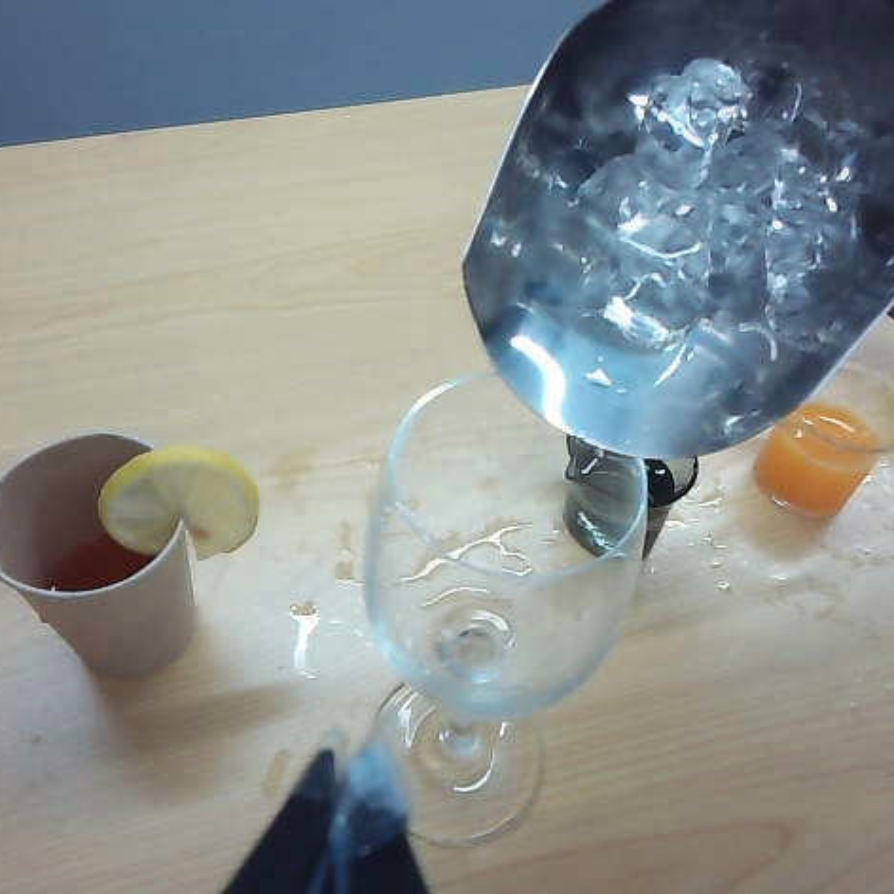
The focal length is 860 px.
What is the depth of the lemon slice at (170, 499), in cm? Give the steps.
Physical span ~ 5.6 cm
Edge pixels: (101, 494), (256, 506)
Span in the image = sqrt((256 - 101)**2 + (506 - 494)**2) = 155 px
Distance from the camera = focal length * physical span / span in the image = 860 * 5.6 / 155 = 31.1 cm
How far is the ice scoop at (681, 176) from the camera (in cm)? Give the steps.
Physical span ~ 11.2 cm
Edge pixels: (543, 69), (870, 324)
Span in the image = sqrt((870 - 543)**2 + (324 - 69)**2) = 415 px
Distance from the camera = focal length * physical span / span in the image = 860 * 11.2 / 415 = 23.2 cm
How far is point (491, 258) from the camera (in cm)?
22.2
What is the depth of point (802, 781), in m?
0.367
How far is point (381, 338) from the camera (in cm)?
52.5
